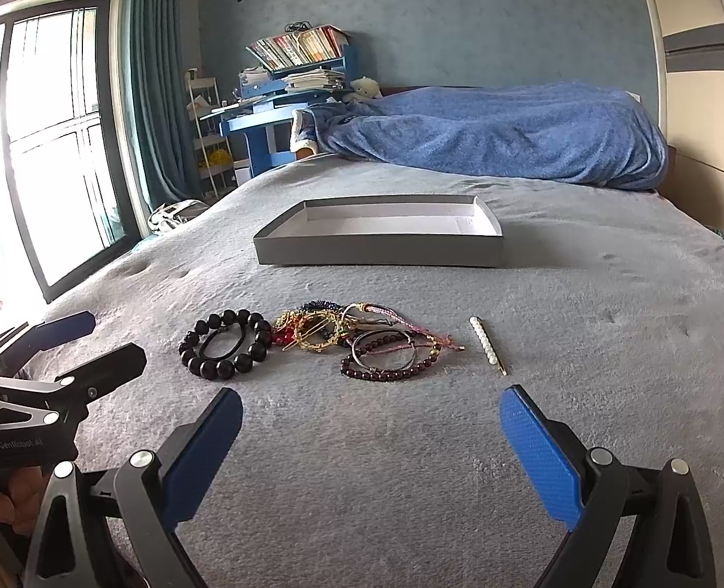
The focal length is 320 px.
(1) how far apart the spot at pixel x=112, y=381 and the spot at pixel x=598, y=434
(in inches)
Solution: About 10.5 inches
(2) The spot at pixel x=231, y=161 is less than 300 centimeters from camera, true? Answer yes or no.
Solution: Yes
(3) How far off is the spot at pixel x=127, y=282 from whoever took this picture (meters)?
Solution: About 0.393 meters
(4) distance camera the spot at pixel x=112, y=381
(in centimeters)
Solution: About 11.7 centimeters
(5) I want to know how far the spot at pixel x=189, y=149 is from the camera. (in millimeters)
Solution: About 1875 millimeters
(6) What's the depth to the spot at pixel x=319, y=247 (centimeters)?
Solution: About 36.3 centimeters
